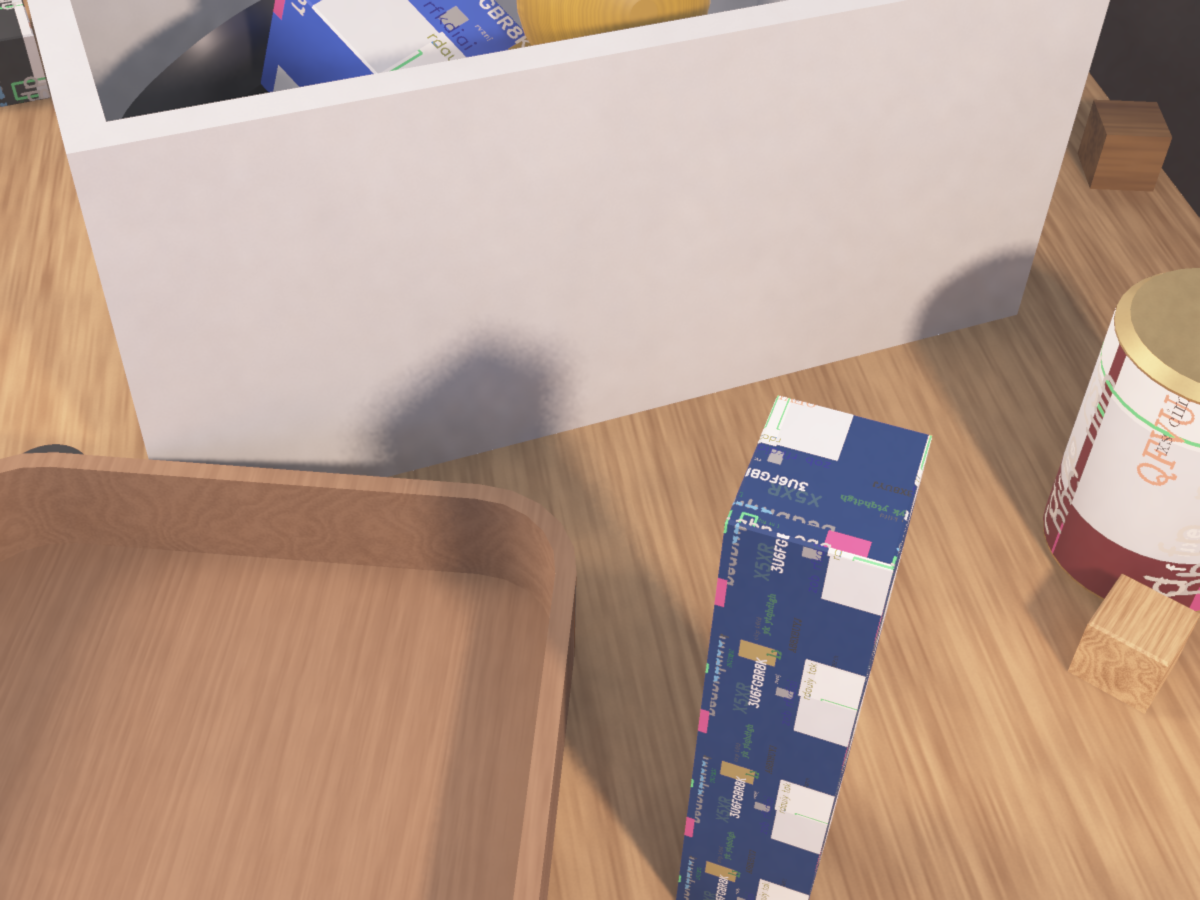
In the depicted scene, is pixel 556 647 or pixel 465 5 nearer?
pixel 556 647

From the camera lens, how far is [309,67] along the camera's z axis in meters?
0.582

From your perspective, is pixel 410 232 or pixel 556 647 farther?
pixel 410 232

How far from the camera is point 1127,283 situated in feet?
2.248

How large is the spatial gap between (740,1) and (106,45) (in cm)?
33.0

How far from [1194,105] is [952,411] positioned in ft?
1.407

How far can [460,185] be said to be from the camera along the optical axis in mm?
502

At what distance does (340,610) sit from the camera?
1.748ft

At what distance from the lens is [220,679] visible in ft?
1.673

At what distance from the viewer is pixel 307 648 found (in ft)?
1.707

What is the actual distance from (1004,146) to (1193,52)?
1.350ft

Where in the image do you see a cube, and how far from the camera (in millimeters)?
[1124, 145], 720 millimeters

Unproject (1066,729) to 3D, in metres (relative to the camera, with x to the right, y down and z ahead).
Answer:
(0.161, 0.096, 0.508)

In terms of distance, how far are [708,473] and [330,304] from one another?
16.8 cm

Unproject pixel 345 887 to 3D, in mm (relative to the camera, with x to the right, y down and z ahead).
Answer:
(-79, 135, 456)

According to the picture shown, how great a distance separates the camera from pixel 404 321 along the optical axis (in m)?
0.534

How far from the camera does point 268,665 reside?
51.5cm

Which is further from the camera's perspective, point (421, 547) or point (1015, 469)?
point (1015, 469)
